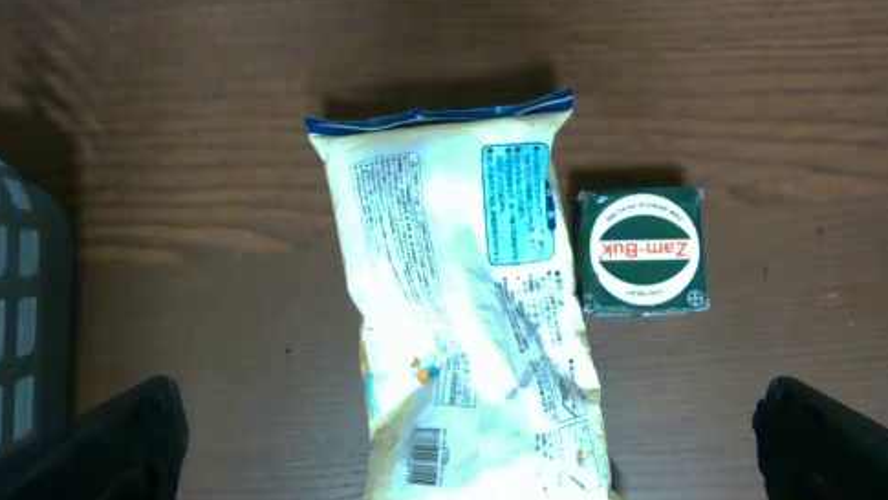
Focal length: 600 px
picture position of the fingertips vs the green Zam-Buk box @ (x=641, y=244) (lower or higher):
Lower.
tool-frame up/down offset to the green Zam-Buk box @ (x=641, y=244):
Down 8 centimetres.
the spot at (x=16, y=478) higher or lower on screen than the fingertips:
Lower.
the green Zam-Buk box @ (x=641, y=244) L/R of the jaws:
Right.
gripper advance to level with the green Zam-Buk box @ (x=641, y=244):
19 centimetres.
